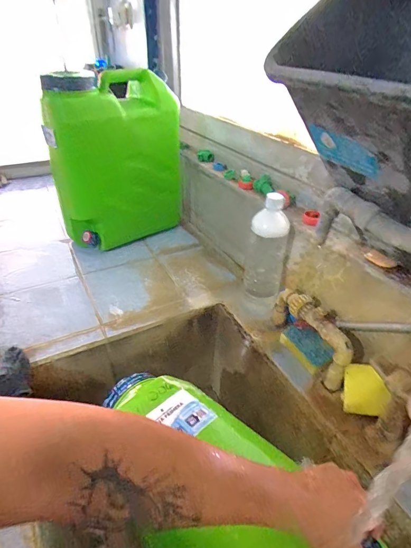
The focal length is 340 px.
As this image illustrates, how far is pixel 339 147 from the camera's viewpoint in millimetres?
378

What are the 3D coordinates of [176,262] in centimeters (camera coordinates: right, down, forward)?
(-8.2, -3.3, 96.0)

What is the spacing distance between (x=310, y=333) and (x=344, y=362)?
10.7 cm

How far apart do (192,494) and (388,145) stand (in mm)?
351

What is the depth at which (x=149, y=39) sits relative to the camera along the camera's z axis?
121.2cm

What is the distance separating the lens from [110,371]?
0.74 metres

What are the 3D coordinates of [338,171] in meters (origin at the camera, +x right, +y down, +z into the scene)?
(0.166, -0.127, 0.428)

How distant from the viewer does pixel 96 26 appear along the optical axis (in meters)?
1.48

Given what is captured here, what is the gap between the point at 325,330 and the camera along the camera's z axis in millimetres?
600

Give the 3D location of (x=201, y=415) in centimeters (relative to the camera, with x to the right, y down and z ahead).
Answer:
(-0.7, 20.8, 50.6)

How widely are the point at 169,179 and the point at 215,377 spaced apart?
22.82 inches

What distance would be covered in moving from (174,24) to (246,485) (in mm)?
1357

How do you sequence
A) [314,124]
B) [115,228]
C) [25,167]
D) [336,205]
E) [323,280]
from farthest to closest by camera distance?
[25,167] > [115,228] > [323,280] > [336,205] > [314,124]

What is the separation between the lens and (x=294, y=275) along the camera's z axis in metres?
0.76

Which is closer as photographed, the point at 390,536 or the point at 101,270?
the point at 390,536

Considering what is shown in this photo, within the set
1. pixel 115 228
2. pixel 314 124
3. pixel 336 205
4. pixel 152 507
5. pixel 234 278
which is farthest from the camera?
pixel 115 228

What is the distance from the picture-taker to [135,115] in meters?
0.85

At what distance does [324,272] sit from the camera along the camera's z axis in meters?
0.65

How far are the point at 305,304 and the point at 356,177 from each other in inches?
11.32

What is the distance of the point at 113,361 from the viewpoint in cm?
73.7

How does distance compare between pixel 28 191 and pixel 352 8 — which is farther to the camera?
pixel 28 191

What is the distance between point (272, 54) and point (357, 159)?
0.472 feet

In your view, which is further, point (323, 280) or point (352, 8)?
point (323, 280)
